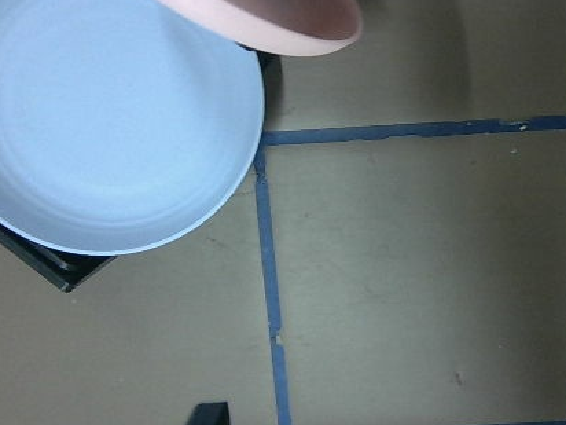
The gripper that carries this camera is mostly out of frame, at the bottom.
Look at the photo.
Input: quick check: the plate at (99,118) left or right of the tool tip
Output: The side of the gripper that the plate at (99,118) is on is the left.
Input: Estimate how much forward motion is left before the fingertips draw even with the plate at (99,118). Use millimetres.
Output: Moving straight along its axis, the tool tip reaches the level of the plate at (99,118) after 292 millimetres.
